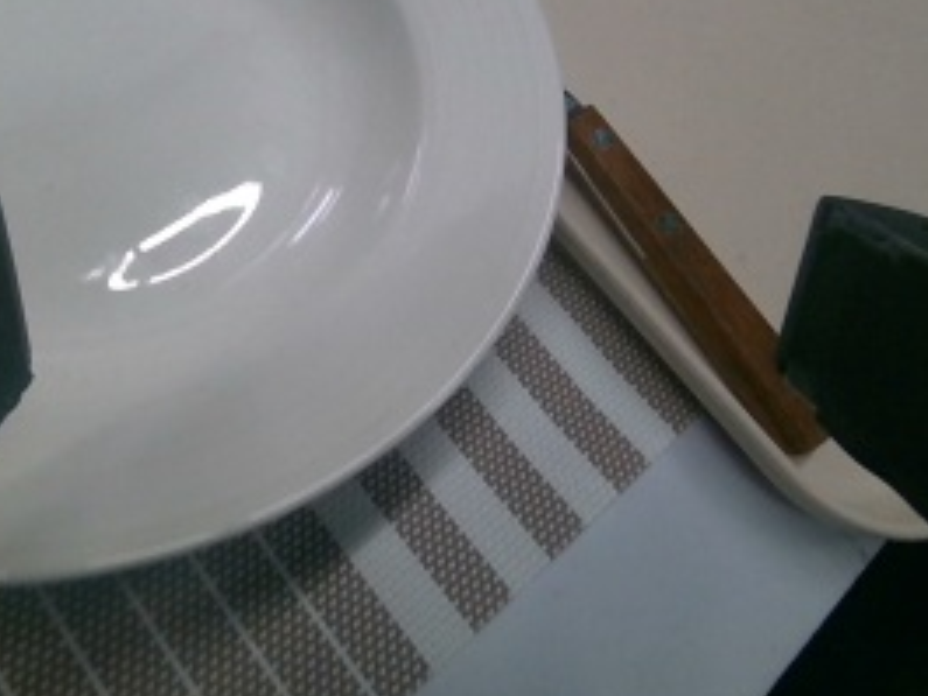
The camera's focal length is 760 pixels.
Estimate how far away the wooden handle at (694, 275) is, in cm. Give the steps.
True size ≈ 1.6 cm
Opposite edges: (665, 298), (715, 260)
Apparent size = √((715 − 665)² + (298 − 260)²) = 63 px
Depth = focal length × true size ÷ apparent size = 760 × 1.6 ÷ 63 = 19.3 cm
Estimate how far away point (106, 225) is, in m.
0.17
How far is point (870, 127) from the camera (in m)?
0.23
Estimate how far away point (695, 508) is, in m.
0.17
